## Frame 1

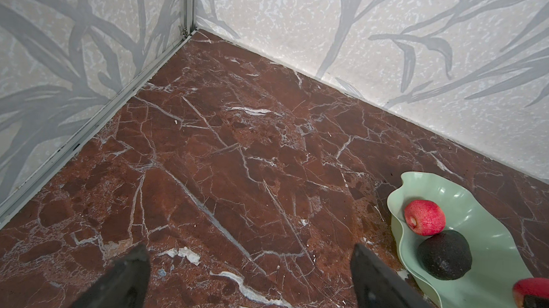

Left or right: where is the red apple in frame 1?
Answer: right
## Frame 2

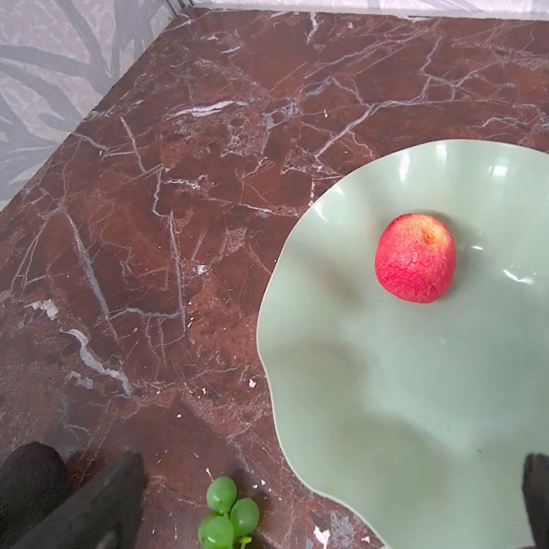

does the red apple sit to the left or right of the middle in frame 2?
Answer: right
